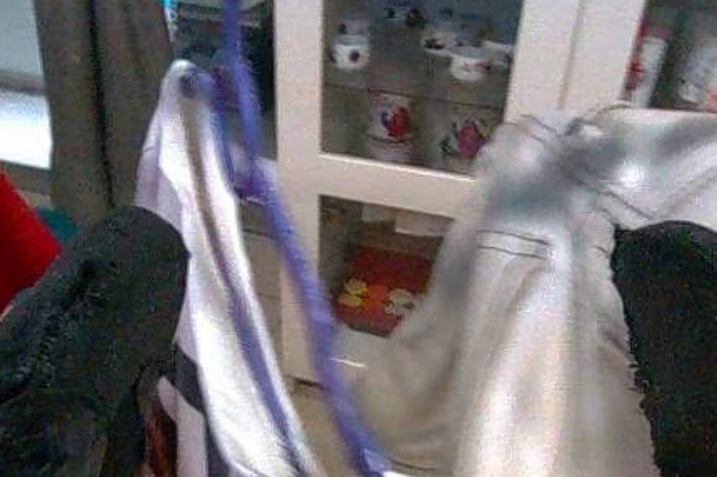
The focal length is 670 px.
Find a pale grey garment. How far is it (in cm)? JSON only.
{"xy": [99, 14], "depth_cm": 113.6}
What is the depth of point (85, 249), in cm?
8.1
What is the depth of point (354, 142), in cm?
95.2
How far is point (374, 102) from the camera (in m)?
0.928
